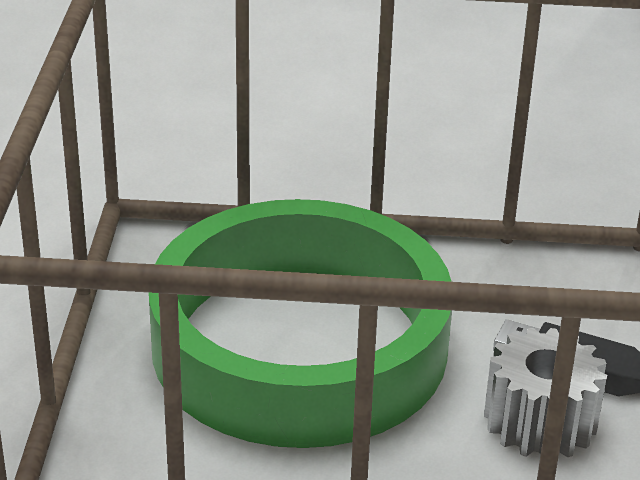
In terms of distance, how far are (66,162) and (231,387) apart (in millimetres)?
86

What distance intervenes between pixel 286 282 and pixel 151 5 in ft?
1.14

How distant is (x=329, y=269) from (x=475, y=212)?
0.07 meters

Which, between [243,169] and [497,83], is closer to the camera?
[243,169]

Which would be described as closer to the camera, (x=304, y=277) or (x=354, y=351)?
(x=304, y=277)

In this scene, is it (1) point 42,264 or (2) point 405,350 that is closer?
(1) point 42,264

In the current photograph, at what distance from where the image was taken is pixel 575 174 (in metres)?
0.55

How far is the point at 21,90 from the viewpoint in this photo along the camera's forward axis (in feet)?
1.94

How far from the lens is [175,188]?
536mm

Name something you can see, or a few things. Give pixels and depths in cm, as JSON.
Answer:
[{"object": "gear", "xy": [530, 388], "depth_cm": 41.8}]

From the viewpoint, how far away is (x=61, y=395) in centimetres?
43.5

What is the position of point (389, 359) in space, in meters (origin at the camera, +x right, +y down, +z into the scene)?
(0.020, 0.034, 0.424)

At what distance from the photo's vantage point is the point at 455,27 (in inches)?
25.33

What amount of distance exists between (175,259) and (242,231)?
29 mm

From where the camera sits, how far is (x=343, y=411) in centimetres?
42.2

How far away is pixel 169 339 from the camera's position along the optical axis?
0.34m

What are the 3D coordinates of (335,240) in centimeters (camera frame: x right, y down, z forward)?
(0.5, 0.0, 48.6)

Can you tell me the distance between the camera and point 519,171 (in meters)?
0.50
